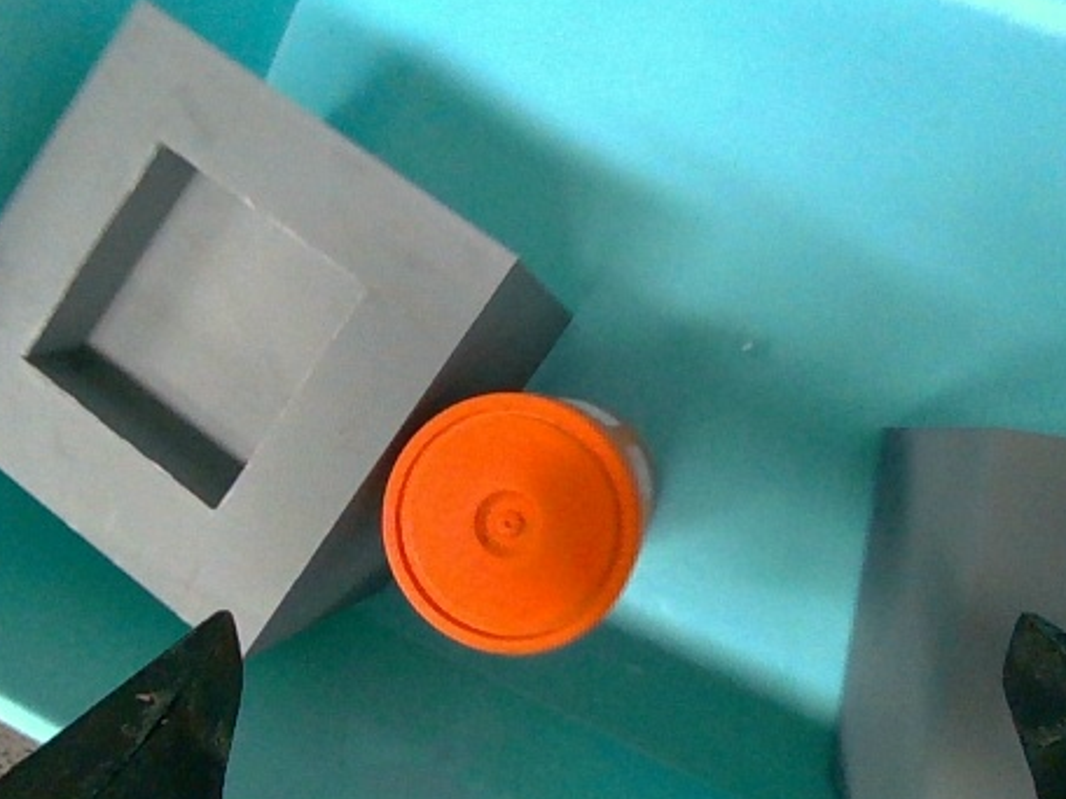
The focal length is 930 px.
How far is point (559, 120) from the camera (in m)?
0.242
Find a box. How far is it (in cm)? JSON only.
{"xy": [861, 146], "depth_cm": 23.0}
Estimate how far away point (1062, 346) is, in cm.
22.1
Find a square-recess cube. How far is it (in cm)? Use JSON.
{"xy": [211, 311], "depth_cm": 18.9}
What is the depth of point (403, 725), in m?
0.201
